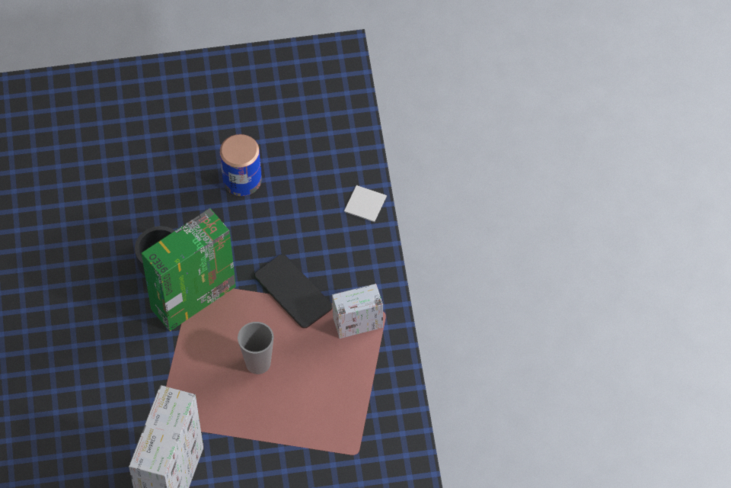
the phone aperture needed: 7 cm
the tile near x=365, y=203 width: 6 cm
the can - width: 7 cm
